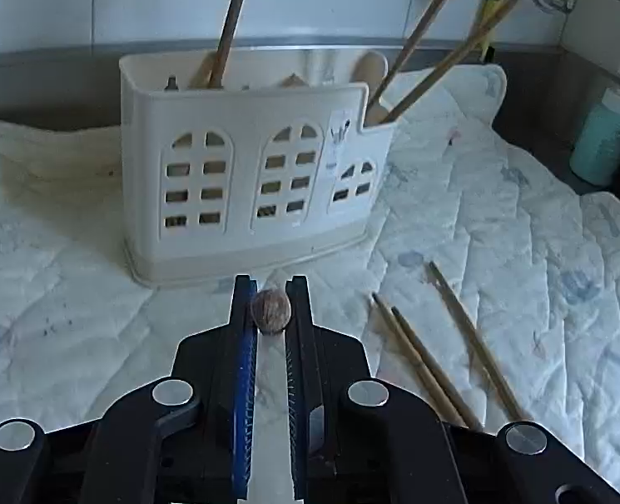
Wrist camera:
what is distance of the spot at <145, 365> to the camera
About 0.289 m
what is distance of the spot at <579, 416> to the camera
About 0.306 m
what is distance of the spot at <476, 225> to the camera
About 0.465 m
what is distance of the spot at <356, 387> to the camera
About 0.086 m
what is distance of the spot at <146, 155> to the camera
About 0.277 m
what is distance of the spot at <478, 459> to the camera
About 0.077 m
